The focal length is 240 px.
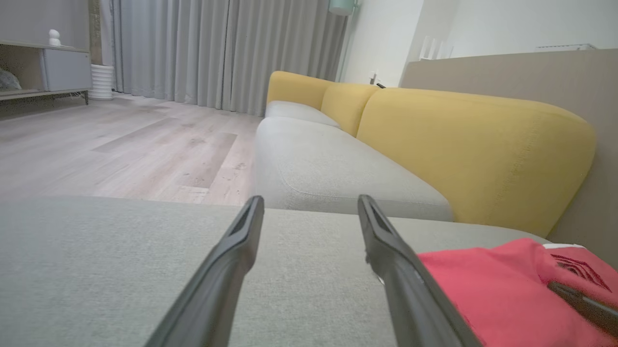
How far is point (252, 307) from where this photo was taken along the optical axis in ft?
0.680

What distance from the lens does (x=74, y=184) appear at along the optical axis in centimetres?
96.2

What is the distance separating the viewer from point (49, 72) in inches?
66.12

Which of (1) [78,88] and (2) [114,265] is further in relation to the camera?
(1) [78,88]

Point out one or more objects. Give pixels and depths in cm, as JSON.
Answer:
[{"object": "yellow backrest", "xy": [473, 144], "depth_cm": 73.1}, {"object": "garment", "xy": [487, 289], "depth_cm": 22.8}]

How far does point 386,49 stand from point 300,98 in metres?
1.047

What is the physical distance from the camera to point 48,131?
4.656 feet

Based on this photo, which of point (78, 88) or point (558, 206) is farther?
point (78, 88)

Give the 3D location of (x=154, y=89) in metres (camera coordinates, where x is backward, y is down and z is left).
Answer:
(-3.164, -1.285, 2.111)

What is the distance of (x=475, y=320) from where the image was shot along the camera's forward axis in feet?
0.654

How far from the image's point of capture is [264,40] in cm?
316.1

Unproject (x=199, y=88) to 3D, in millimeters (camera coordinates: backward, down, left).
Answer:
(-3252, -1328, 1523)

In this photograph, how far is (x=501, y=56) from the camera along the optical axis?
0.989 meters

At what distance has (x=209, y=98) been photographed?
333.2cm

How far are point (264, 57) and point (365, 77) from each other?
63.21 inches

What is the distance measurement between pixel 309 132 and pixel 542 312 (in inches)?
38.26

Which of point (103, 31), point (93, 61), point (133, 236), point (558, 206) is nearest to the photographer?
point (133, 236)

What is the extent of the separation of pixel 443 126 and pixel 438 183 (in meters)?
0.214
